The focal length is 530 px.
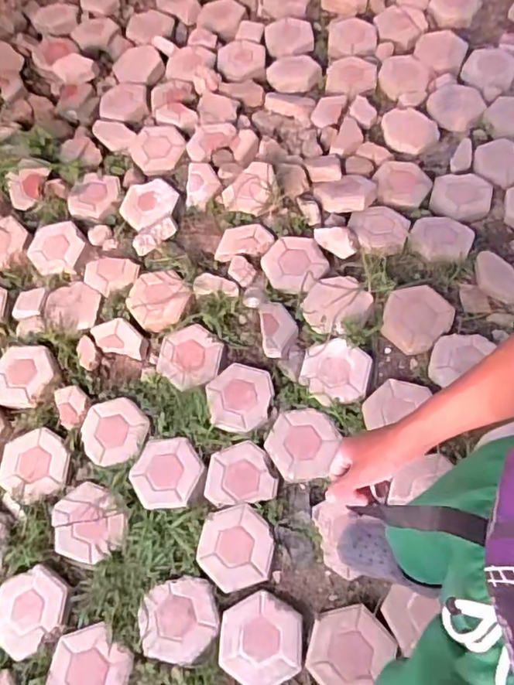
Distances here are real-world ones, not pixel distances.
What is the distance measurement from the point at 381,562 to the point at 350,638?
190 millimetres

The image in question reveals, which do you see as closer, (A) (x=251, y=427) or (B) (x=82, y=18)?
(A) (x=251, y=427)

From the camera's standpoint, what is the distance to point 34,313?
1.763 meters

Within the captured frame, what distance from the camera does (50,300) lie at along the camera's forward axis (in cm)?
177.1

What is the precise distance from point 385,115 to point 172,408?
138.1 cm

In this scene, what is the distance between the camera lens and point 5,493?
149.5 centimetres

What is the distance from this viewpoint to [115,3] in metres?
2.206

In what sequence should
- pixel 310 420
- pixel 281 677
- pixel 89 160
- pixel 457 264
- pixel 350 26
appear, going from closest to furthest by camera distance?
pixel 281 677 < pixel 310 420 < pixel 457 264 < pixel 89 160 < pixel 350 26

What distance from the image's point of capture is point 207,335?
1646mm

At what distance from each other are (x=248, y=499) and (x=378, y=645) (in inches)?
18.20

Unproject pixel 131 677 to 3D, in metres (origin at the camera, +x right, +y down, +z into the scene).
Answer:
(-0.304, 0.811, 1.288)

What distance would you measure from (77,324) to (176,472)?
1.958ft

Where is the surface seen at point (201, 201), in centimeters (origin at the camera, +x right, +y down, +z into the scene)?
(-19.9, -50.8, 191.4)

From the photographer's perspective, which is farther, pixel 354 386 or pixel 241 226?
pixel 241 226

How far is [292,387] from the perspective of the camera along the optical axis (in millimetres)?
1575

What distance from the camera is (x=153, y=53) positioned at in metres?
2.106

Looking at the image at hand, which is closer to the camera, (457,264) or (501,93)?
(457,264)

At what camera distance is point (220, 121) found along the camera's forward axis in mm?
2003

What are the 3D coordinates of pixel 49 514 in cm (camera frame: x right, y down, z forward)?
(-57.4, 47.8, 147.7)

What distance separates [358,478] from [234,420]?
0.973 meters

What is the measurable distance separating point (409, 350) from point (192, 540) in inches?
32.39

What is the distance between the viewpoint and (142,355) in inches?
66.00

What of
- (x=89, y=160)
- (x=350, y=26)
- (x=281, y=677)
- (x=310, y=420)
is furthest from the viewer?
(x=350, y=26)
